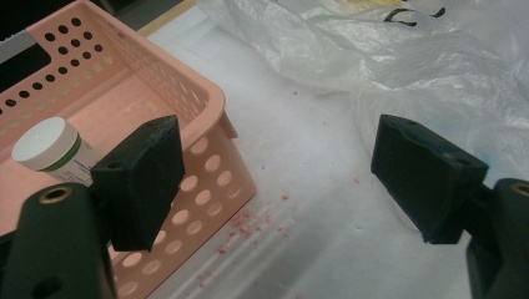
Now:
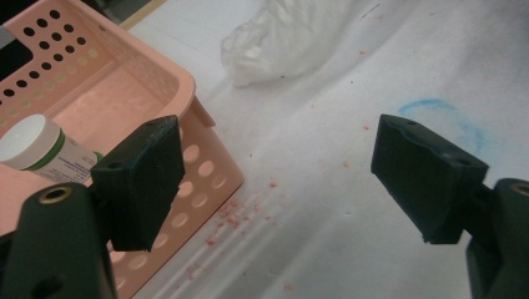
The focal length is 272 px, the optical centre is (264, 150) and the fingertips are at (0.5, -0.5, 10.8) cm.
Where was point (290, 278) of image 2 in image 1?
[301, 289]
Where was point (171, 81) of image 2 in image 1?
[193, 89]
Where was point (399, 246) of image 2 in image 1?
[410, 261]
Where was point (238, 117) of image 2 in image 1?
[252, 130]
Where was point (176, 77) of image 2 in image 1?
[199, 85]
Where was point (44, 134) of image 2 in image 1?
[63, 136]
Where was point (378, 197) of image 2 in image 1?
[389, 213]
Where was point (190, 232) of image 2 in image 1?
[202, 240]
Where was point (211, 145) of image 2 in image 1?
[231, 155]
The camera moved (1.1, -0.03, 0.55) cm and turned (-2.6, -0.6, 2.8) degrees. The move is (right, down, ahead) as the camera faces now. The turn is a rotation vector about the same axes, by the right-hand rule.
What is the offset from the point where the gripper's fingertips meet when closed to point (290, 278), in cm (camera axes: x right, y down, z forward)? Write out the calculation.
Match in image 1: (301, 289)
Lens distortion: small
Without the rotation = (301, 289) rotated by (2.6, 0.6, -2.8) degrees = (309, 272)
Parallax in x = 309 - 290 = 19 px
Pixels from centre = 309 - 264 = 45 px
Depth = (focal length * move right - pixels from centre * move ahead) / parallax = (272 * 1.1 - 45 * 0.55) / 19 = (299.2 - 24.75) / 19 = 274.45 / 19 = 14.4 cm
Right of the camera = (x - centre x) * depth / focal length = (290 - 264) * 14.4 / 272 = 1.4 cm
Down from the camera = (y - centre y) * depth / focal length = (278 - 150) * 14.4 / 272 = 6.8 cm
From the fingertips = (right, down, depth) - fingertips = (1.4, 6.8, 14.4) - (0.5, -0.5, 10.8) = (0.9, 7.3, 3.6) cm
Between the fingers? no
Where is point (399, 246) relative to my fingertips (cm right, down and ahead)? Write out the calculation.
Match in image 1: (410, 261)
Lens distortion: small
Without the rotation = (410, 261) rotated by (2.6, 0.6, -2.8) degrees = (416, 240)
Parallax in x = 416 - 399 = 17 px
Pixels from centre = 416 - 264 = 152 px
Depth = (focal length * move right - pixels from centre * move ahead) / parallax = (272 * 1.1 - 152 * 0.55) / 17 = (299.2 - 83.6) / 17 = 215.6 / 17 = 12.7 cm
Right of the camera = (x - centre x) * depth / focal length = (399 - 264) * 12.7 / 272 = 6.3 cm
Down from the camera = (y - centre y) * depth / focal length = (246 - 150) * 12.7 / 272 = 4.5 cm
From the fingertips = (right, down, depth) - fingertips = (6.3, 4.5, 12.7) - (0.5, -0.5, 10.8) = (5.8, 5.0, 1.9) cm
Between the fingers? no
